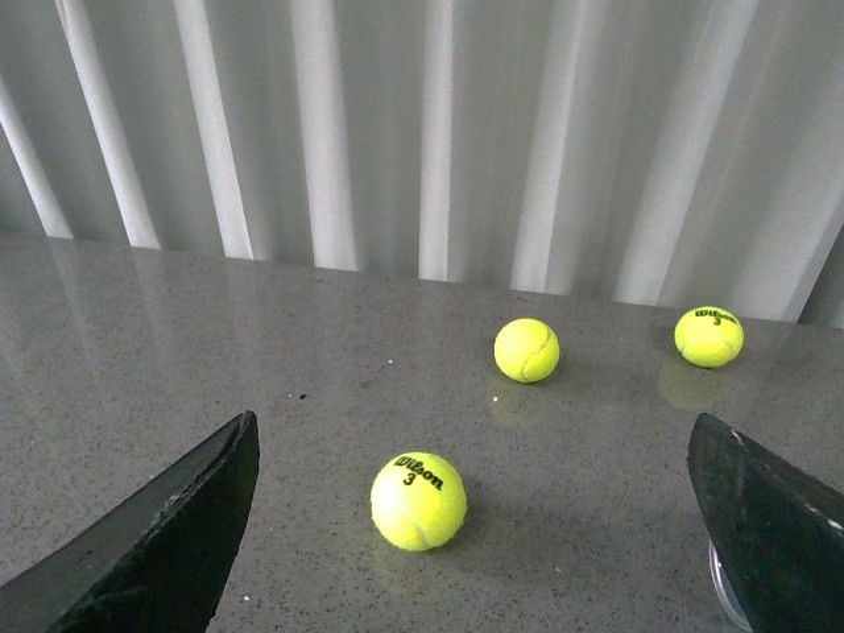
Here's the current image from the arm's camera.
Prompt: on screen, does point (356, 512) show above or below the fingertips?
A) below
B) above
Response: A)

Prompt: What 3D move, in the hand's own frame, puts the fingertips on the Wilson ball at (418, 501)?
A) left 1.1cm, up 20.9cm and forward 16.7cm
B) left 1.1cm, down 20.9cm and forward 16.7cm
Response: B)

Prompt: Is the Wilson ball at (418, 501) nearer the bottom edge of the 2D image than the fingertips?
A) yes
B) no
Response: A)

